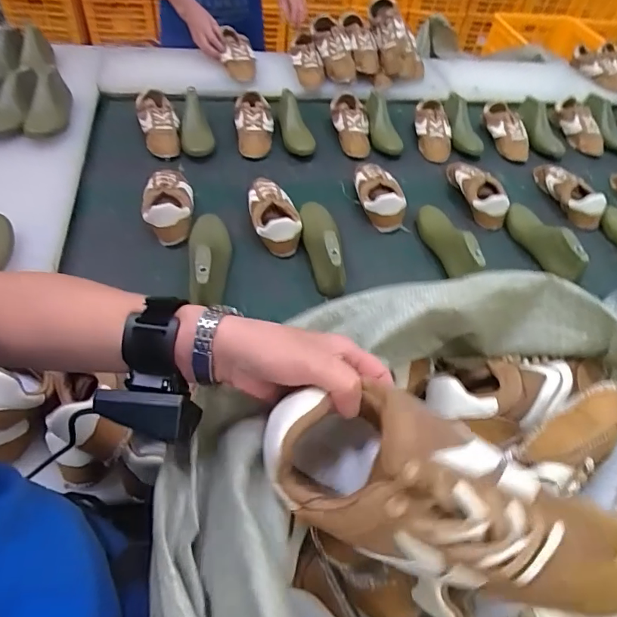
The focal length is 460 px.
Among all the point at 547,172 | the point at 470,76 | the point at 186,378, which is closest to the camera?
the point at 186,378

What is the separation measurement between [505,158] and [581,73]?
0.70m

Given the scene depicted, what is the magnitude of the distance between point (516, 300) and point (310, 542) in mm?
300

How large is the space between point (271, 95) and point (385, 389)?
124.6 centimetres

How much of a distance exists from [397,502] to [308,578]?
20.2 cm

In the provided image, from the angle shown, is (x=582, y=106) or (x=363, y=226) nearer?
(x=363, y=226)

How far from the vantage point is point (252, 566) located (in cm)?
25.9

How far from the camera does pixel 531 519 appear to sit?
244 millimetres

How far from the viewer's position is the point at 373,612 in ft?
1.29

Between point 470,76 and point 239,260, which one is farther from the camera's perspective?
point 470,76

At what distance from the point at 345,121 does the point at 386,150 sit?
0.421 ft

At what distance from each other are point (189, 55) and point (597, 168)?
129.9 cm

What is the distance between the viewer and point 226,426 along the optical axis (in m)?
0.35

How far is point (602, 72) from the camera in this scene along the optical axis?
1.64 m

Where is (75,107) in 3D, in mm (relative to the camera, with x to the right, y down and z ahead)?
(-557, -479, 1102)

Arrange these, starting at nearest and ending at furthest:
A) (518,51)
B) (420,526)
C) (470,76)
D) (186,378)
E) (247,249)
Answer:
(420,526) < (186,378) < (247,249) < (470,76) < (518,51)

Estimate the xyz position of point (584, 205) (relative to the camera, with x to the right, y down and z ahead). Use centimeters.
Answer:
(64.8, -24.3, 108.5)

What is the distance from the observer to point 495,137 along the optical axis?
4.281 feet

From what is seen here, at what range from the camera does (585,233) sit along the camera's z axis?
1127 mm

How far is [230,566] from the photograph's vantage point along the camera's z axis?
293 millimetres

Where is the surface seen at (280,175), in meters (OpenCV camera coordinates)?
(-0.066, -0.320, 1.104)

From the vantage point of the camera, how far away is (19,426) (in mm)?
549

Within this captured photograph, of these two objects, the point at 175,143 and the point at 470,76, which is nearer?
the point at 175,143
